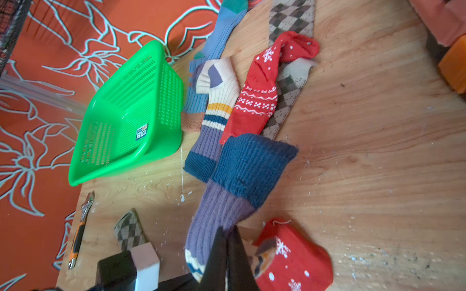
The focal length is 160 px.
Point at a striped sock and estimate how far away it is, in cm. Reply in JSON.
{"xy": [217, 81], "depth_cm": 33.3}
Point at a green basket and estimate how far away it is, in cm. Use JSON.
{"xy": [130, 132], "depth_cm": 51.9}
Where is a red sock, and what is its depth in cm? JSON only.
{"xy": [256, 103], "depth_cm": 27.4}
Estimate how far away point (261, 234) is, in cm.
22.2
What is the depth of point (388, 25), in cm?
20.7
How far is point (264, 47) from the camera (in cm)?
31.5
